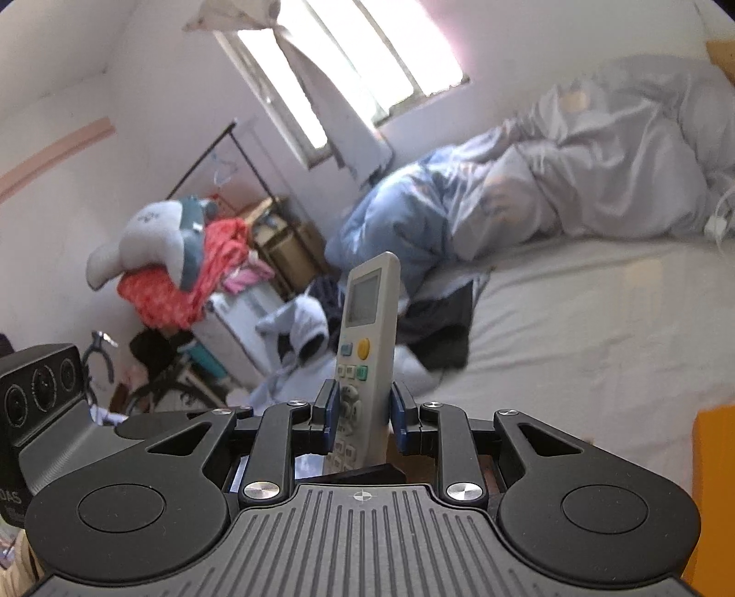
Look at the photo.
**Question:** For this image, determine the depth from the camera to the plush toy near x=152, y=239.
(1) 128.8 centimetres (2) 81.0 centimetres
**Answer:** (1) 128.8 centimetres

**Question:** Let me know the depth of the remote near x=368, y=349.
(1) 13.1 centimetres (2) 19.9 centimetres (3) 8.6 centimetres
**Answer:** (1) 13.1 centimetres

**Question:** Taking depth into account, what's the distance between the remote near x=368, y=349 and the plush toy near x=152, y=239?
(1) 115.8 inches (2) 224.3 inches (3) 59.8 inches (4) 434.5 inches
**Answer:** (3) 59.8 inches

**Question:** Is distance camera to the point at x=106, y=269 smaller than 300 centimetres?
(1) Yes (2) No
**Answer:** (1) Yes

